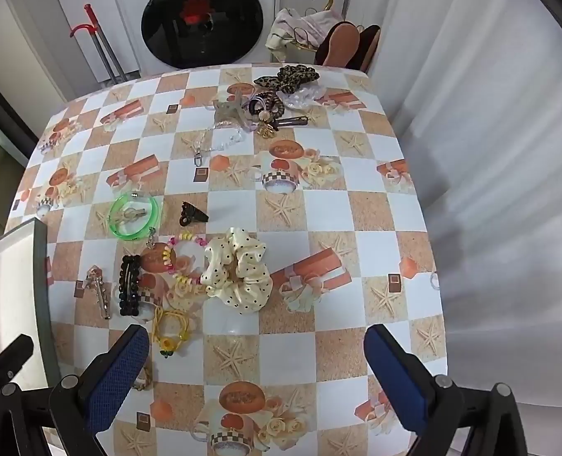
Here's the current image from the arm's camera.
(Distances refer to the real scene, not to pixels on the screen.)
Query: I want to know how far the spot at (418, 90) is from the spot at (162, 342).
Result: Approximately 743 mm.
Query: I want to know how far the spot at (377, 120) is from the spot at (280, 355).
Result: Approximately 441 mm.
Query: I want to know how far the spot at (426, 346) is from the spot at (174, 78).
Result: Approximately 665 mm.
Query: How far away does the spot at (379, 306) sit from the point where this was shot?
Result: I'd estimate 304 mm.
Query: i need the depth for the spot at (280, 355)
Result: 271 mm from the camera.
Query: From where this photo was taken, how far away is the spot at (377, 120)?
Result: Close to 443 mm.
